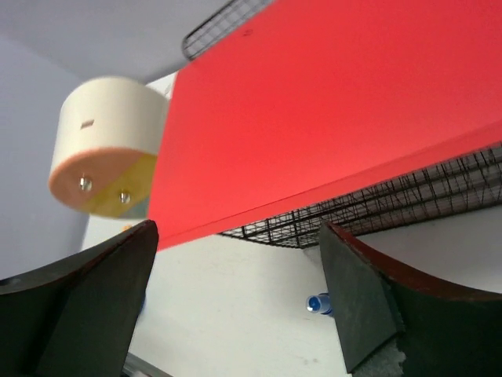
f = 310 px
- How far left or right should I steer the arm to line up with the red folder? Give it in cm. Answer in JSON. Positive means left.
- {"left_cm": -5.8}
- gripper pushed 4 centimeters where it points... still short of the red folder? Answer in JSON.
- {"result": true}
